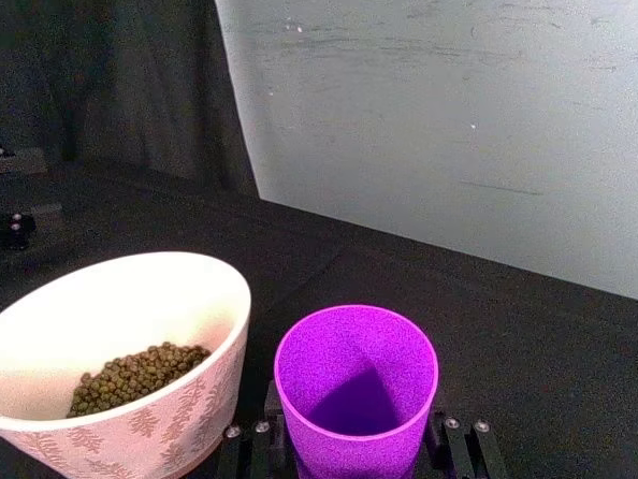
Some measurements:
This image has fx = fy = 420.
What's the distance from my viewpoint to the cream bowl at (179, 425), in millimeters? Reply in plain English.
Looking through the camera, the cream bowl at (179, 425) is about 187 millimeters away.
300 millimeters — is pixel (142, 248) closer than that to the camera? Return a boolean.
False
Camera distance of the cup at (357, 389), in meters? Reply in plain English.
In this image, the depth of the cup at (357, 389) is roughly 0.165 meters.
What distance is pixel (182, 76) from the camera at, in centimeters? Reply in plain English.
Pixel (182, 76) has a depth from the camera of 80.5 centimeters.
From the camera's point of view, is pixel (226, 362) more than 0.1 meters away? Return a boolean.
True
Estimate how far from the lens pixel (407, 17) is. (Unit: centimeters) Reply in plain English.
Pixel (407, 17) has a depth from the camera of 62.1 centimeters.
